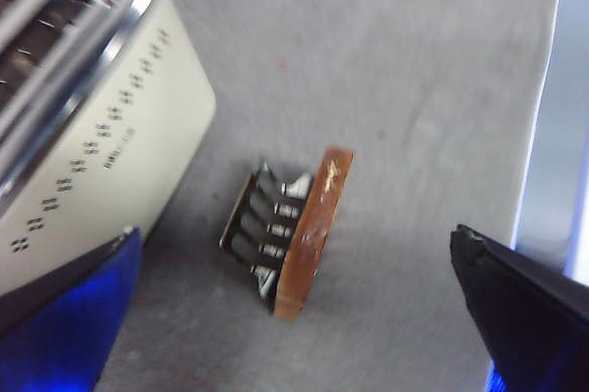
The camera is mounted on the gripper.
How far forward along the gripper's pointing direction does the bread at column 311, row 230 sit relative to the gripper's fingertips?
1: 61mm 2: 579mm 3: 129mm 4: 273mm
3

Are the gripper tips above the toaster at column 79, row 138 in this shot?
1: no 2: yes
1

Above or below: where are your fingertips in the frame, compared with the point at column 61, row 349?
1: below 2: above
2

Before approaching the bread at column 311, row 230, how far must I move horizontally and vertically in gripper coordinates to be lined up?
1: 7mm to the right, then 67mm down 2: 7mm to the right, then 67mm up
1

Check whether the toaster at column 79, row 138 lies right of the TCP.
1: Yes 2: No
2

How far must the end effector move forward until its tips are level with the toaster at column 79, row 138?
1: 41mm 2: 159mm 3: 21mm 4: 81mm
2

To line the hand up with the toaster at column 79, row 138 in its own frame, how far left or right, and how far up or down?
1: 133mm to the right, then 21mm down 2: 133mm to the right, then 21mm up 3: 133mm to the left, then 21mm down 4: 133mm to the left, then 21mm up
3

